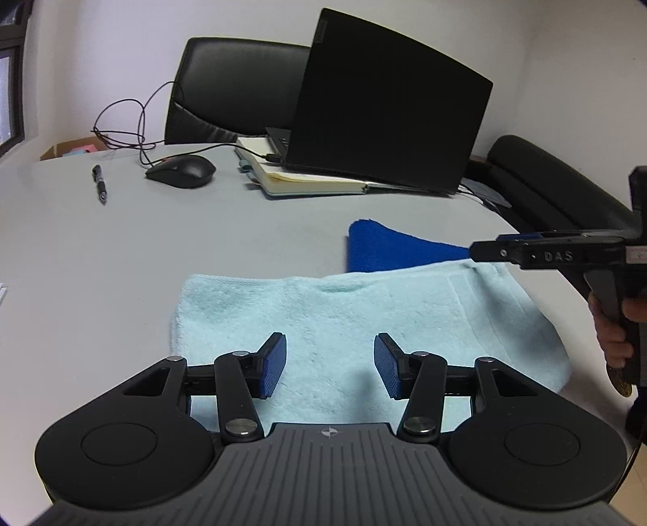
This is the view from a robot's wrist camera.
Pick the farther one: the grey table at (161, 242) or the surface at (92, 276).
the grey table at (161, 242)
Is the light blue towel at (364, 316) at a shallower depth than the surface at (316, 47)? (yes/no)
yes
When you look at this photo, can you tell me which of the two, the surface at (223, 257) or the surface at (451, 232), is positioned farther away from the camera that took it?
the surface at (451, 232)
How far off is the surface at (483, 300) from whoever took this picture (mm)?
237 millimetres
Please compute the straight-line distance between the grey table at (161, 242) and the light blue towel at (364, 316). Report lengths in mm.
204 millimetres
Distance of the surface at (276, 482) from the lens (mm)?
44 millimetres
Q: distance between the surface at (277, 33) and the surface at (92, 276) (mm)?
1579 millimetres
How far away from the viewer does the surface at (277, 33) sit (mm)?
1215 millimetres
